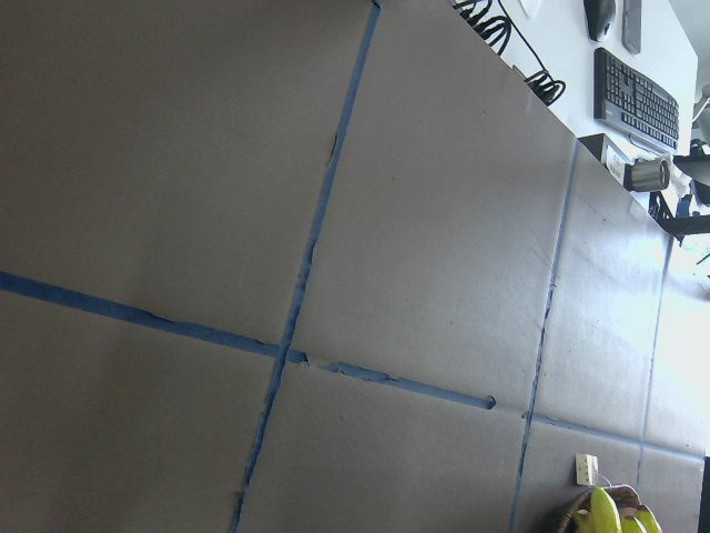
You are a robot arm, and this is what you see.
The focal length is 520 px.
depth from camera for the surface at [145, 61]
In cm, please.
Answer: Estimated at 34.1 centimetres.
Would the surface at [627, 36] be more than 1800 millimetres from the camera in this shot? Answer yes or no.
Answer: No.
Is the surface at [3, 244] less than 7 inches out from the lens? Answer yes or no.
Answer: No.
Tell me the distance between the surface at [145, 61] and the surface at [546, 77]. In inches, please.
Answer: 24.0 inches or so.
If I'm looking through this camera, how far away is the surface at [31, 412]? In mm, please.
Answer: Depth: 297 millimetres.
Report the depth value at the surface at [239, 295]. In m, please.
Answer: Depth: 0.386 metres.
